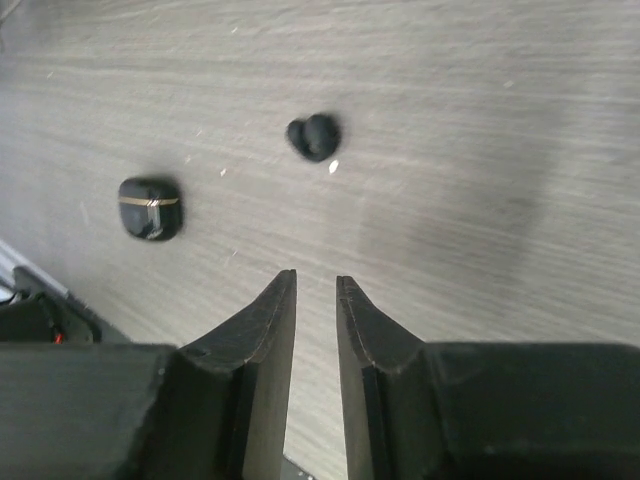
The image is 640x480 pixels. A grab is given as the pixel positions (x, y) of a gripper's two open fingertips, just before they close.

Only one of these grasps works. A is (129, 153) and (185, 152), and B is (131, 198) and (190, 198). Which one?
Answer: B

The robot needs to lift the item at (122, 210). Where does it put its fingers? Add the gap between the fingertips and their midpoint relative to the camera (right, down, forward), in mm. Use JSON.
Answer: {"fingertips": [[157, 144], [160, 264]], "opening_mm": 86, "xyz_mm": [-113, -22, 272]}

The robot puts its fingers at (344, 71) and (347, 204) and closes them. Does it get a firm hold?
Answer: No

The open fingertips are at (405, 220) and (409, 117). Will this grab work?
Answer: No

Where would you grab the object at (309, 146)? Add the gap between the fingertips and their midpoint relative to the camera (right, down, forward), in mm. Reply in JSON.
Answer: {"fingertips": [[317, 183], [319, 91]], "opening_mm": 43, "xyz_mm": [-1, -48, 187]}

